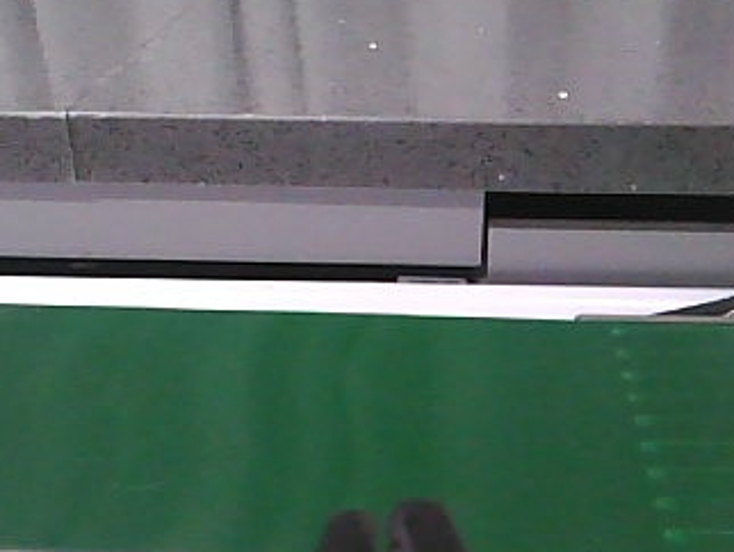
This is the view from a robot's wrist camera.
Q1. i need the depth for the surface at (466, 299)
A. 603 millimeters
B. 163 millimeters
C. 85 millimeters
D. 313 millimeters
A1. A

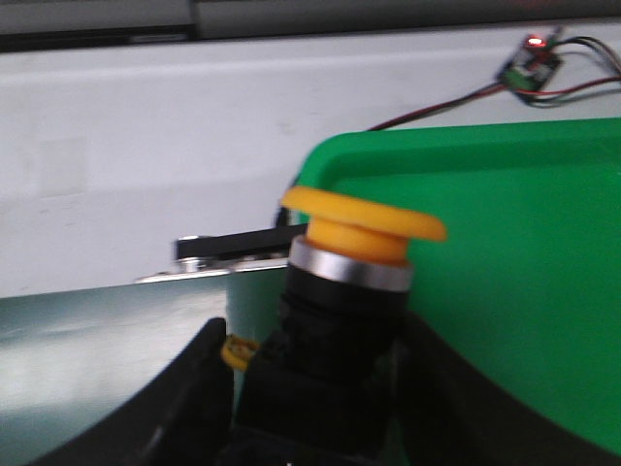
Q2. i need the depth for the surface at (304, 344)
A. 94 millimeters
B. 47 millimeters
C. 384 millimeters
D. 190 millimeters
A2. A

